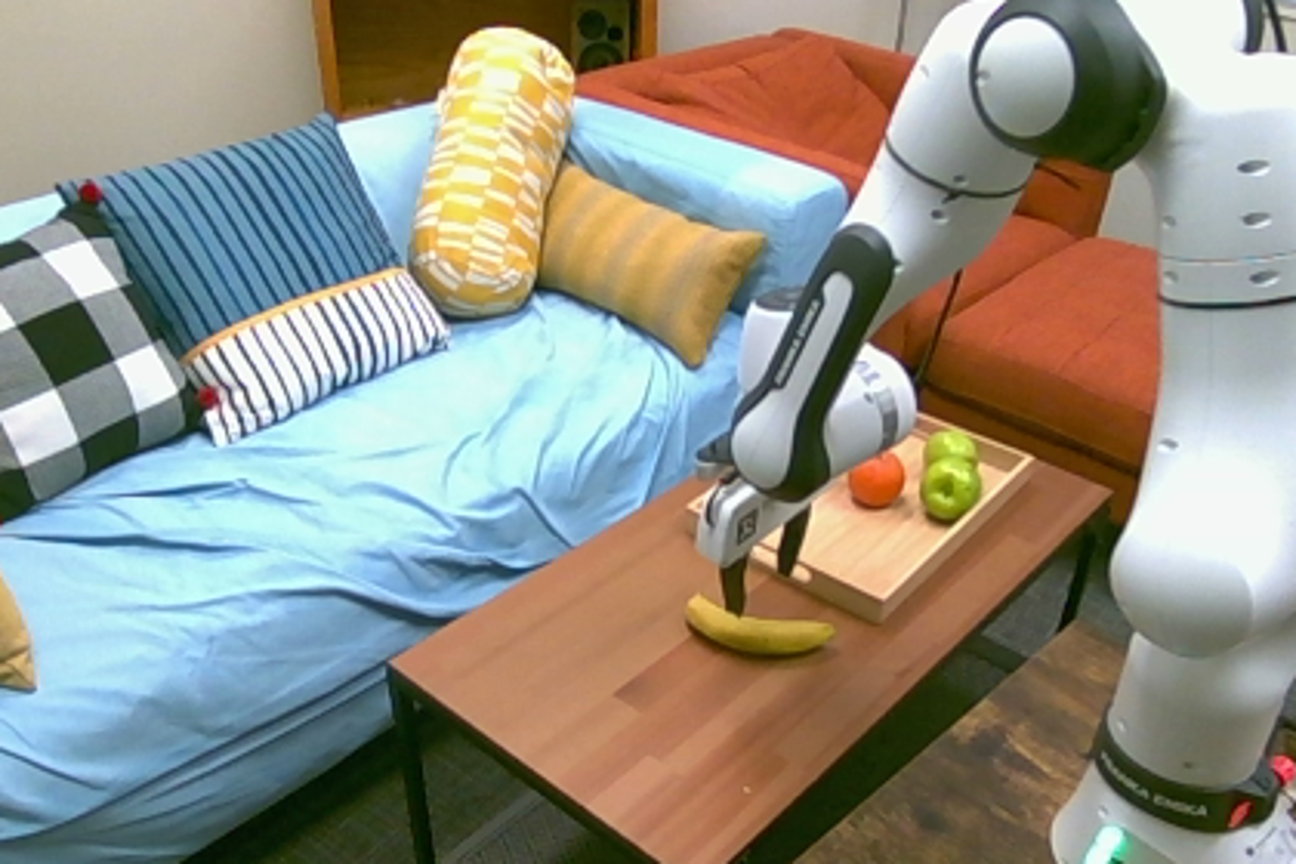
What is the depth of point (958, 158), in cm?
85.7
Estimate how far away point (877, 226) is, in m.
0.908
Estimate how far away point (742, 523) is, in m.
1.183
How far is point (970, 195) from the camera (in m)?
0.877
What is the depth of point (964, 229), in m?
0.898
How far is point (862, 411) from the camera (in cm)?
104.1
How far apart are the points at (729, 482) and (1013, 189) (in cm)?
38.1
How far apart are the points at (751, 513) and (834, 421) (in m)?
0.192
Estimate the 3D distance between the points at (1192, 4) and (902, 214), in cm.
22.8
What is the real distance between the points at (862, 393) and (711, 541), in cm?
21.9
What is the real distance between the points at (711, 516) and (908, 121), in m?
0.422
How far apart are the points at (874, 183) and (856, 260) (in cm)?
6.0
